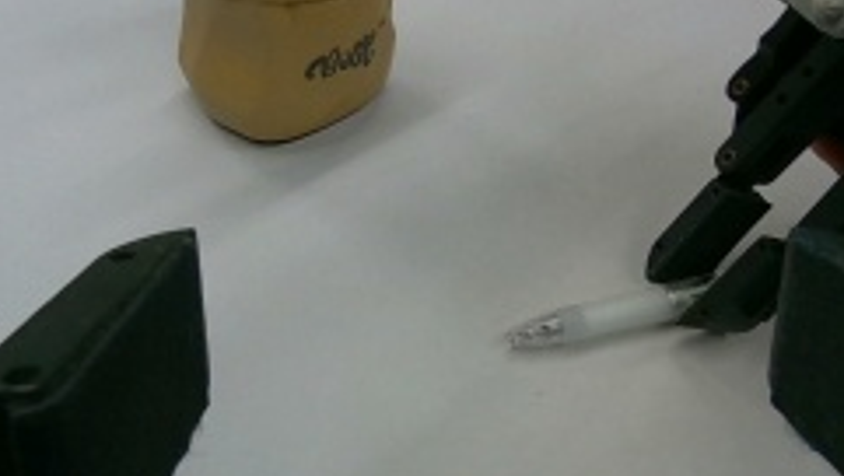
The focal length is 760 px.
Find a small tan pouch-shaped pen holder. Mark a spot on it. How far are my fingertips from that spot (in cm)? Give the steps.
Where the fingertips would meet: pixel (494, 267), depth ≈ 11.4 cm
Small tan pouch-shaped pen holder: pixel (288, 29), depth ≈ 25.8 cm
Forward = object depth - fingertip depth = 25.8 - 11.4 = 14.4 cm
Right of the fingertips ≈ -5.7 cm
Down from the fingertips ≈ -7.1 cm
Straight-line distance = sqrt(forward^2 + right^2 + down^2) = sqrt(14.4^2 + (-5.7)^2 + (-7.1)^2) = 17.0 cm
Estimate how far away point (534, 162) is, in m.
0.300
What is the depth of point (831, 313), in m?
0.083
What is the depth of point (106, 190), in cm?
26.5
